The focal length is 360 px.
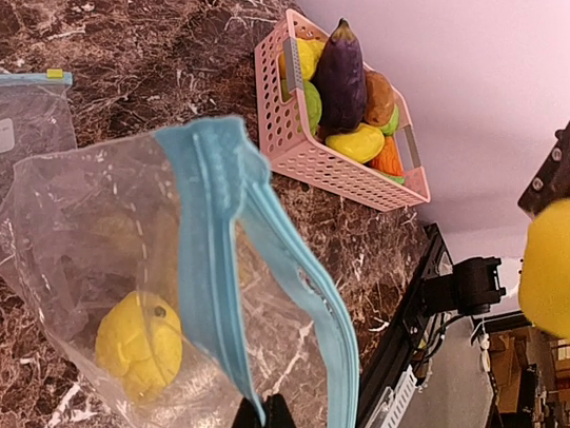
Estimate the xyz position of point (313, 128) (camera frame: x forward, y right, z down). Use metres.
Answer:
(0.417, 0.034, -0.101)

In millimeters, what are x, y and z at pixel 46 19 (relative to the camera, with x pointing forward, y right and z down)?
(259, -224, -189)

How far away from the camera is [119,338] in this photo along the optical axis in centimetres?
16.1

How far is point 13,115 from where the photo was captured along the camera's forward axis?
221 millimetres

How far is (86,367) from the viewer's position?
0.205 meters

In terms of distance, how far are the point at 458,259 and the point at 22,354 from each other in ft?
2.641

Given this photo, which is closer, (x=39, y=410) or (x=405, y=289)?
(x=39, y=410)

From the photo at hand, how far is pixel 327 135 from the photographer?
0.481m

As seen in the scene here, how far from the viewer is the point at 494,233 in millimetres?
685

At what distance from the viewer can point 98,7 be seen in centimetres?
30.5

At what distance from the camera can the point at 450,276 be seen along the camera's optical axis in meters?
0.549

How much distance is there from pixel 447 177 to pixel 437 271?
0.192 meters

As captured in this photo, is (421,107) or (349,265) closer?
(349,265)

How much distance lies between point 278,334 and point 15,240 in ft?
0.844

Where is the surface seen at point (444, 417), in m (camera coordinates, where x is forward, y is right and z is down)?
(0.564, 0.307, 0.379)

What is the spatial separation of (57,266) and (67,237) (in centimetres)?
2.3

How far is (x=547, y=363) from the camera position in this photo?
367.2cm

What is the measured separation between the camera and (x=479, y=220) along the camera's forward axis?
0.694m

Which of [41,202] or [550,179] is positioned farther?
[41,202]

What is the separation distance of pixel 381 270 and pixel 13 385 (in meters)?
0.485

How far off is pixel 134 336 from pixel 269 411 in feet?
0.365

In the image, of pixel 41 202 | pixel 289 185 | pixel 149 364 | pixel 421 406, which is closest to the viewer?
pixel 149 364

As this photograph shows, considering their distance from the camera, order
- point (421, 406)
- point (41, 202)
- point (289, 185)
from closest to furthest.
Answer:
point (41, 202) < point (289, 185) < point (421, 406)
